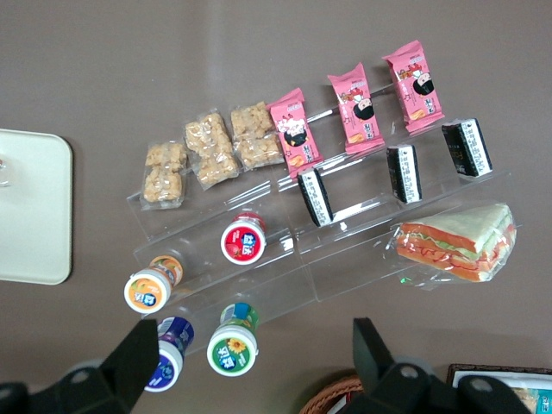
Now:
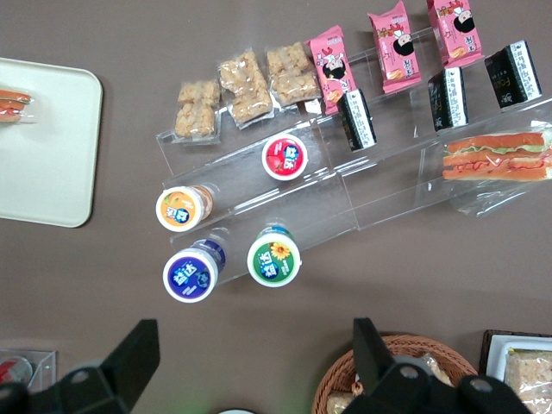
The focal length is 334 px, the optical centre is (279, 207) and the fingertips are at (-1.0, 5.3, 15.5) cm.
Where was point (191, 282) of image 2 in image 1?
[157, 374]
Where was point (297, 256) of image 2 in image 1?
[252, 349]
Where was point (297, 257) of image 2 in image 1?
[253, 349]
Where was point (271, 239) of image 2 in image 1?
[227, 335]
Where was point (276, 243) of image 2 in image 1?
[232, 339]
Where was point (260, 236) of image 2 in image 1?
[219, 329]
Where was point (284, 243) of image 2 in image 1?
[239, 339]
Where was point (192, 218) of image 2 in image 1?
[159, 301]
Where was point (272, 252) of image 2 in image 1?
[229, 347]
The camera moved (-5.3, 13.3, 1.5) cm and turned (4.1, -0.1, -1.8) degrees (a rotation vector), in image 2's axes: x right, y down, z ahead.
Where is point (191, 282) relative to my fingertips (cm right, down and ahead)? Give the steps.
Same point in image 1: (157, 374)
Lens distortion: small
With the camera's turn undone = (157, 374) rotated by (-4.1, 0.1, 1.8) degrees = (147, 401)
Disparity in y = 401 − 282 = 119 px
Pixels from centre = 401 − 207 = 194 px
Depth = (focal length × move down − pixels from centre × move ahead) ÷ disparity = (334 × 13.3 − 194 × 1.5) ÷ 119 = (4442.2 − 291) ÷ 119 = 4151.2 ÷ 119 = 34.9 cm
Right of the camera = (x − centre x) × depth ÷ focal length = (191 − 279) × 34.9 ÷ 334 = -9.2 cm
Down from the camera = (y − centre y) × depth ÷ focal length = (282 − 207) × 34.9 ÷ 334 = 7.8 cm
From the fingertips = (right, down, depth) − fingertips = (-9.2, 7.8, 34.9) − (-1.0, 5.3, 15.5) = (-8.2, 2.5, 19.4) cm
Between the fingers? no
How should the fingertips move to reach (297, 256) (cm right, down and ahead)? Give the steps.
Same point in image 1: (252, 349)
Lens distortion: small
With the camera's turn undone = (252, 349) rotated by (-4.1, 0.1, 1.8) degrees = (247, 377)
Disparity in y = 377 − 256 = 121 px
Pixels from centre = 377 − 207 = 170 px
Depth = (focal length × move down − pixels from centre × move ahead) ÷ disparity = (334 × 13.3 − 170 × 1.5) ÷ 121 = (4442.2 − 255) ÷ 121 = 4187.2 ÷ 121 = 34.6 cm
Right of the camera = (x − centre x) × depth ÷ focal length = (297 − 279) × 34.6 ÷ 334 = 1.9 cm
Down from the camera = (y − centre y) × depth ÷ focal length = (256 − 207) × 34.6 ÷ 334 = 5.1 cm
From the fingertips = (right, down, depth) − fingertips = (1.9, 5.1, 34.6) − (-1.0, 5.3, 15.5) = (2.9, -0.2, 19.1) cm
Between the fingers? no
